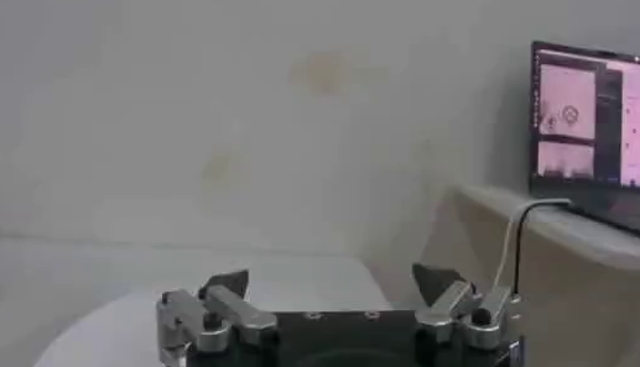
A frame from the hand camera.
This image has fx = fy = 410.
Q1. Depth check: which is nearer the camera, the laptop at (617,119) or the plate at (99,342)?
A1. The plate.

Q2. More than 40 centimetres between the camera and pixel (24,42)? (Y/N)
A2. Y.

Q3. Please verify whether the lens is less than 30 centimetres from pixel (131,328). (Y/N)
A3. N.

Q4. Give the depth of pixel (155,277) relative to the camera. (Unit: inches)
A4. About 22.4 inches.

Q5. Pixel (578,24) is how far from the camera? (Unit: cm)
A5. About 72.5 centimetres.

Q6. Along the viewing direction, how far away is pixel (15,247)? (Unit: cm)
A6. About 60.5 centimetres.

